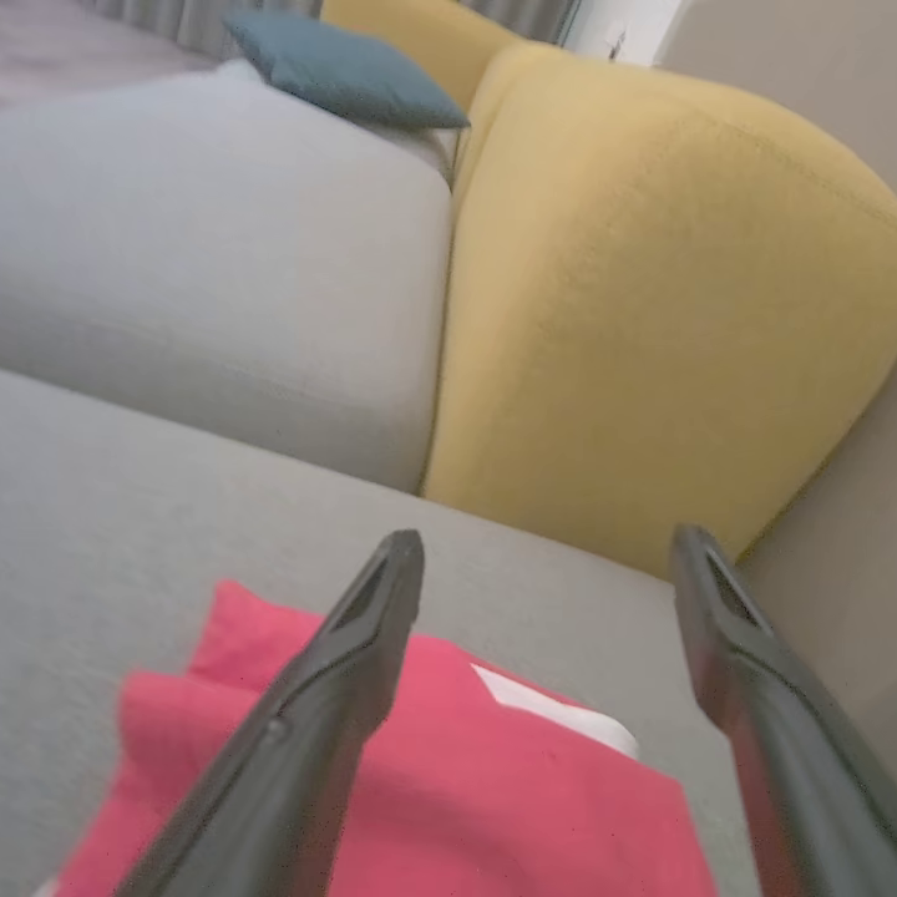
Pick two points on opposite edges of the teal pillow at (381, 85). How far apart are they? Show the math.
Real span ≈ 53.9 cm
Endpoints: (234, 38), (463, 111)
Span in the image = sqrt((463 - 234)^2 + (111 - 38)^2) = 240 px
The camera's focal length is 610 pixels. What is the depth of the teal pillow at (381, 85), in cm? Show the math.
Depth = focal length * real span / span in the image = 610 * 53.9 / 240 = 137.0 cm
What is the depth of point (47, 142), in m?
0.596
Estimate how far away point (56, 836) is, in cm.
18.5
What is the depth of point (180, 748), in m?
0.160
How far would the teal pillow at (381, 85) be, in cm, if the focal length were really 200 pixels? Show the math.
Depth = focal length * real span / span in the image = 200 * 53.9 / 240 = 44.9 cm
